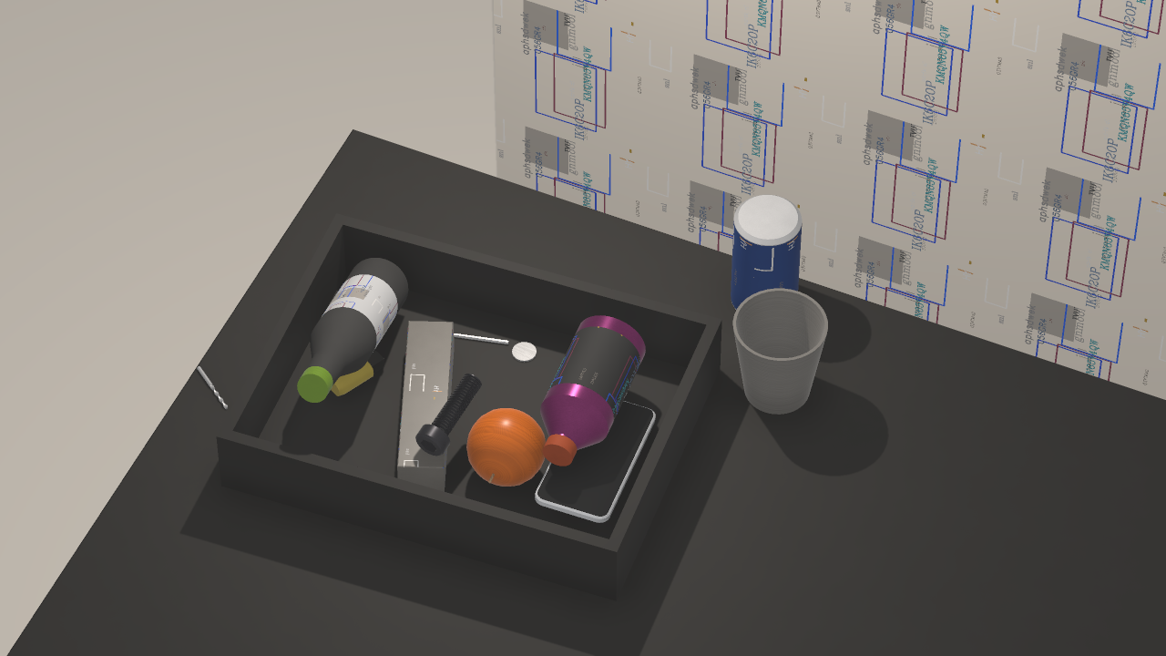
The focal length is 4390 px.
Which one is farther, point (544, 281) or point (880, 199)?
point (880, 199)

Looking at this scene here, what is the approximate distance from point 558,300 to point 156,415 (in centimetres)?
91.0

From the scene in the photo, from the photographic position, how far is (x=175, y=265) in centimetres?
518.8

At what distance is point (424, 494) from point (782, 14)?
819 mm

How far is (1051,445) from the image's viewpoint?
13.836 ft

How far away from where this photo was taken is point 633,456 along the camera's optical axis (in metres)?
4.179

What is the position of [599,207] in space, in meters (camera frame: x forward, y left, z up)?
(4.996, -0.019, 0.137)

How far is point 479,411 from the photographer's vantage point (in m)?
4.240

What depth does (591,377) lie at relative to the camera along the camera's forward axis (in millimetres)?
4150

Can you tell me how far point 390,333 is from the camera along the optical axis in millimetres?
4305

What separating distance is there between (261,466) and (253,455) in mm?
15

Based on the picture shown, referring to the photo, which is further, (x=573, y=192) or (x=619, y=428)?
(x=573, y=192)

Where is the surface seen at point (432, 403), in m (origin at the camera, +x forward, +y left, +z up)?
(4.197, 0.144, -0.072)

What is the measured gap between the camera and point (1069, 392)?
13.977 ft

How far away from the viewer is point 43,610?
4.088m

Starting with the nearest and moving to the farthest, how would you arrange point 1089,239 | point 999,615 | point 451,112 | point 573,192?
point 999,615
point 1089,239
point 573,192
point 451,112

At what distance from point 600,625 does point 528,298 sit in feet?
1.228

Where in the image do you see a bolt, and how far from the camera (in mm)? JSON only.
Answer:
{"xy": [448, 416], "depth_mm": 4152}
